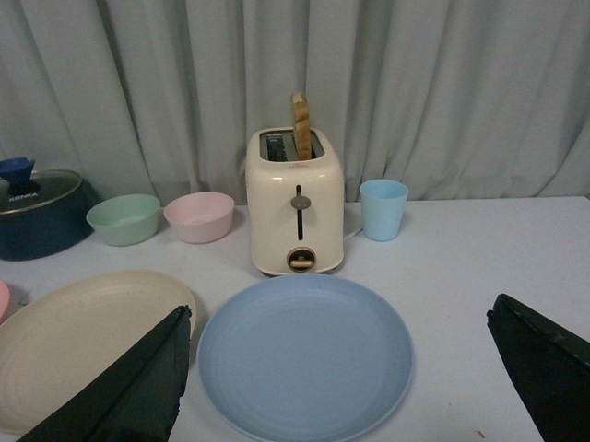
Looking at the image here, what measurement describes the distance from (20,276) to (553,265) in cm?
79.6

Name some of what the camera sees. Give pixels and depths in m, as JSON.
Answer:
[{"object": "blue plate", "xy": [304, 354], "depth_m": 0.404}, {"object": "beige plate", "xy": [84, 340], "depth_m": 0.429}]

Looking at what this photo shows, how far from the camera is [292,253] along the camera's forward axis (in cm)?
48.7

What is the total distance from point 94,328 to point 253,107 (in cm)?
39.1

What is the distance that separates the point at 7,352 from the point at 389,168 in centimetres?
61.3

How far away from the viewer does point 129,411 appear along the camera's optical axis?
75 mm

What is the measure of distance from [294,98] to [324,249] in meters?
0.215

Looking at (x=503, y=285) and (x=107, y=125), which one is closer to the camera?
(x=503, y=285)

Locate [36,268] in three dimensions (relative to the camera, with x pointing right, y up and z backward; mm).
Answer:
(-403, -67, -566)

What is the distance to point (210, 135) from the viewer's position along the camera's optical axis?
0.618 meters

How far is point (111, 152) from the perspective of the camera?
631 mm

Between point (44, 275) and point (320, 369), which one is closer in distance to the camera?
point (320, 369)

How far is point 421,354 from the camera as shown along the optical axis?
40.4 centimetres

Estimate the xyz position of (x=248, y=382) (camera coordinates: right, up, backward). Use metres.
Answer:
(-0.048, -0.161, -0.374)

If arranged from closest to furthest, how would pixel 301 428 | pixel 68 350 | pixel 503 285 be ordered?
pixel 301 428
pixel 68 350
pixel 503 285

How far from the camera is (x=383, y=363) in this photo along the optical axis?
38.8 cm

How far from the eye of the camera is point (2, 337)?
413mm

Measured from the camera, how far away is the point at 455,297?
1.586 ft
